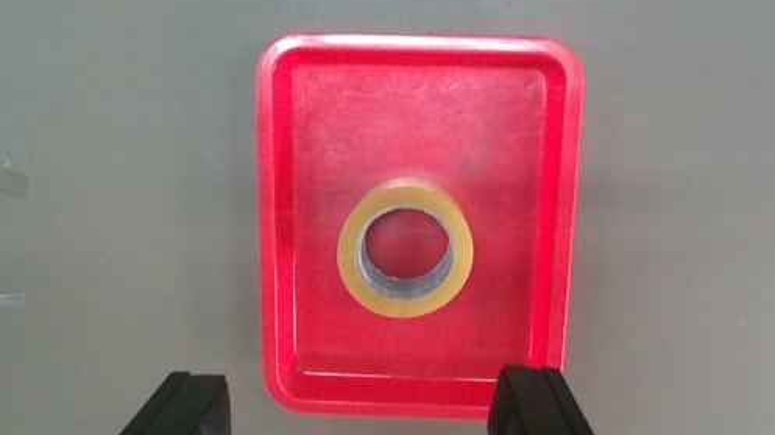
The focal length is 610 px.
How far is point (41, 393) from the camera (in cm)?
58.5
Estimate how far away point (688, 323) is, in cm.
54.3
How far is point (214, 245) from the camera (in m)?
0.55
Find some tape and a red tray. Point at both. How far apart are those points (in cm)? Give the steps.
Tape: pixel (384, 293), depth ~ 50.8 cm
Red tray: pixel (467, 119), depth ~ 52.1 cm
Difference across the image ~ 16.4 cm
Depth difference = 52.1 - 50.8 = 1.3 cm
Straight-line distance = sqrt(difference across the image**2 + depth difference**2) = sqrt(16.4**2 + 1.3**2) = 16.5 cm
